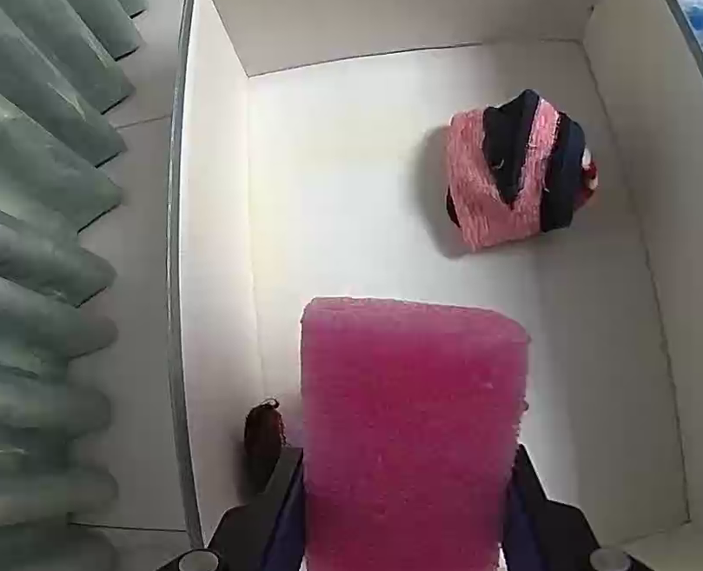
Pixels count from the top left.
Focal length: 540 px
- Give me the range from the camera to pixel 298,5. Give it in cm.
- Looks like 23.9 cm.
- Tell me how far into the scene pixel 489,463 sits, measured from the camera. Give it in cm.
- I'd estimate 9.7 cm.
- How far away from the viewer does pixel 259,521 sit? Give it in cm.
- Estimated at 8.9 cm.
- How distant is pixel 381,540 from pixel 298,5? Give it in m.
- Best guess: 0.239 m.
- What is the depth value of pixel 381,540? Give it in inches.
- Looks like 4.0 in.
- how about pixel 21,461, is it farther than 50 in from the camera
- No.
